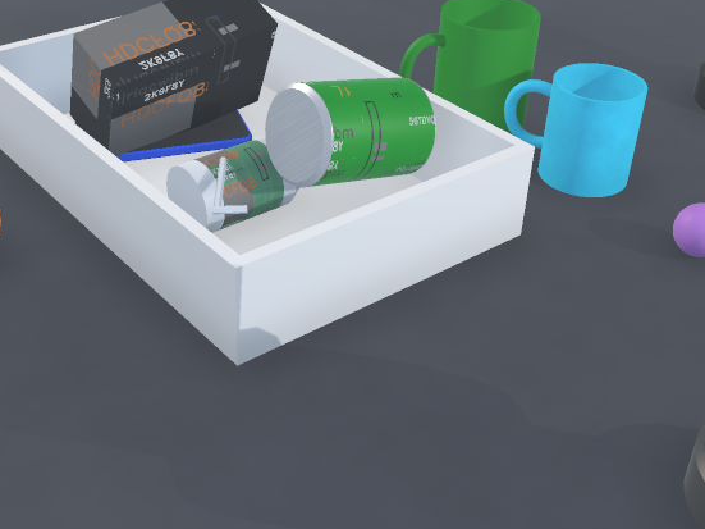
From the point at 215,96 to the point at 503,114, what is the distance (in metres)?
0.242

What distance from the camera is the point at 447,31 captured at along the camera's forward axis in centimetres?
89.1

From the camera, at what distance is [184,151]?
2.928 feet

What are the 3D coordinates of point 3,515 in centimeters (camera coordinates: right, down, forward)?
(-18.6, 13.4, 56.9)

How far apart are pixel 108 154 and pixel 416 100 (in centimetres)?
22.7

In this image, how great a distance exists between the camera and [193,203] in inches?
30.40

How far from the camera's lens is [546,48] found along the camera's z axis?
1.118m

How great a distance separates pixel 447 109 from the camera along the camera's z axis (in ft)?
2.703

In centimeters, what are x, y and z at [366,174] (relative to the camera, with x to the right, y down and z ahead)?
(1.0, -6.5, 78.4)

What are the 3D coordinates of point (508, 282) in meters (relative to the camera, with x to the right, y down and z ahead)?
(0.110, 0.013, 0.770)

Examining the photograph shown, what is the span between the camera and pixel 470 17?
942mm

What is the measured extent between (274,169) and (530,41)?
250 mm

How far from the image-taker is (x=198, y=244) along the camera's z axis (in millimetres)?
665

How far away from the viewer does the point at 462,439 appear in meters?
0.636

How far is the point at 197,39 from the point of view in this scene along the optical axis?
2.769ft
